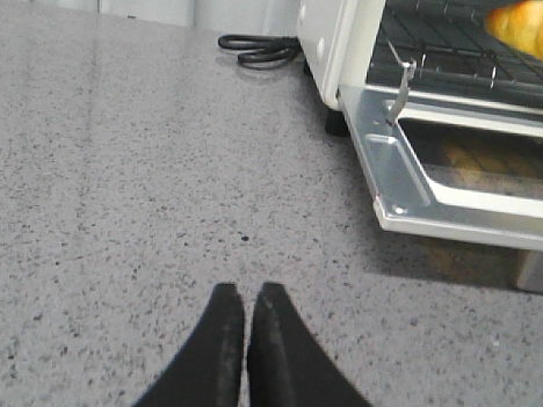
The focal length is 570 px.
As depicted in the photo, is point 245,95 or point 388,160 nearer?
point 388,160

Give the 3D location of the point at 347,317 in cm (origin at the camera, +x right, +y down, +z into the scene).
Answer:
(3.2, 4.7, 24.4)

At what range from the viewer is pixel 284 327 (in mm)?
91

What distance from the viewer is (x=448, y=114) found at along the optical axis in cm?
37.3

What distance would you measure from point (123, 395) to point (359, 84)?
0.263 meters

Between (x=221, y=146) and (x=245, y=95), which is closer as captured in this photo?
(x=221, y=146)

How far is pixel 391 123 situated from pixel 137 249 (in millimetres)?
169

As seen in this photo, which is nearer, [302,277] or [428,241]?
[302,277]

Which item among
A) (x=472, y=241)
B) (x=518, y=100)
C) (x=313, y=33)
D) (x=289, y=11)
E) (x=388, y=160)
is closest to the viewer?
(x=472, y=241)

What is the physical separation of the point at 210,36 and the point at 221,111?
21.9cm

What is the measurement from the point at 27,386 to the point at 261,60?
39.5 cm

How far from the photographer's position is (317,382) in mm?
76

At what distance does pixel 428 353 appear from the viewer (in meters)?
0.234

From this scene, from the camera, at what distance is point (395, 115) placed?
0.339m

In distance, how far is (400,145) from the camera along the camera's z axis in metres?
0.317

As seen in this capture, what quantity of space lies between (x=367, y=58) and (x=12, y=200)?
0.234 meters

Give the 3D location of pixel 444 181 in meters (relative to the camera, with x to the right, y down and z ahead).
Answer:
(0.111, -0.014, 0.370)

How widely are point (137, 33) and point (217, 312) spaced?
532 millimetres

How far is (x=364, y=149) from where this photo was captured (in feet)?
1.005

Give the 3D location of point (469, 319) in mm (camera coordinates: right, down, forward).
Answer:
(86, 50, 257)

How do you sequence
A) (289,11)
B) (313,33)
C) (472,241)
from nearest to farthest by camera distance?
(472,241)
(313,33)
(289,11)

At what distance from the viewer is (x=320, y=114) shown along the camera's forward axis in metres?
0.448

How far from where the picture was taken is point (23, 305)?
21.9 centimetres
